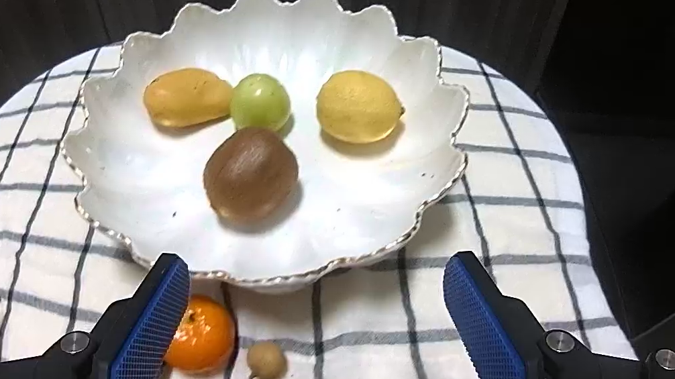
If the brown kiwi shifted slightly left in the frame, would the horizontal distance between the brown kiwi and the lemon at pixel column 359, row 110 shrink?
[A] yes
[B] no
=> [B]
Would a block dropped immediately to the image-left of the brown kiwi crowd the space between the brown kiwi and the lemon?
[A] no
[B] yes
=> [A]
